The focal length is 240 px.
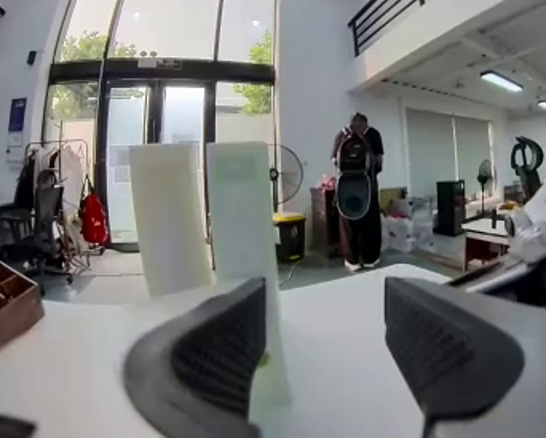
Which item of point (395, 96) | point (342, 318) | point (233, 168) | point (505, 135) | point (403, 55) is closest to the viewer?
point (233, 168)

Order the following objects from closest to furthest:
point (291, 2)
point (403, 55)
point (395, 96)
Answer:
point (403, 55) → point (291, 2) → point (395, 96)

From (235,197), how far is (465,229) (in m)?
2.33

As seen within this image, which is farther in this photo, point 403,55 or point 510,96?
point 510,96

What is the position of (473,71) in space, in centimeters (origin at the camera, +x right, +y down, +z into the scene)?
(300.5, -214.4, 235.1)

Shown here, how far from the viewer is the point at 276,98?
3.17m

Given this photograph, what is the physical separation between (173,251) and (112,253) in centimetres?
362.2

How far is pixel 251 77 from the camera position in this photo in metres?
3.21

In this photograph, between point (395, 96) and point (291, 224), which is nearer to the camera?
point (291, 224)

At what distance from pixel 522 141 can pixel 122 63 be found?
14.176 feet

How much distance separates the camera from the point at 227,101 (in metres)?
3.27

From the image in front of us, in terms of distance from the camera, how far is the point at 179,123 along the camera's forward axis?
10.476ft

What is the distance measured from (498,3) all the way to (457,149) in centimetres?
379.1

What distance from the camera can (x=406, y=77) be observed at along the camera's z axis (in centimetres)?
300.6

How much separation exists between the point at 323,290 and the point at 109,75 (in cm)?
391.1

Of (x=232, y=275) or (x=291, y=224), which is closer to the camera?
(x=232, y=275)

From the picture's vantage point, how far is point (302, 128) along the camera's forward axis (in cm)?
324.0

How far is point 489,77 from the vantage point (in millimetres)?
1927

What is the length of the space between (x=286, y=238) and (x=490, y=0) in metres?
3.09

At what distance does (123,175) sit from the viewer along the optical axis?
10.318ft

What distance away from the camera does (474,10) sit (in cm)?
104.4

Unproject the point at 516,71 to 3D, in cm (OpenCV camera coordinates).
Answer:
(355.1, -202.4, 192.7)

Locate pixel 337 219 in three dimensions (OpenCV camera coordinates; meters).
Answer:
(0.744, 0.024, 2.747)
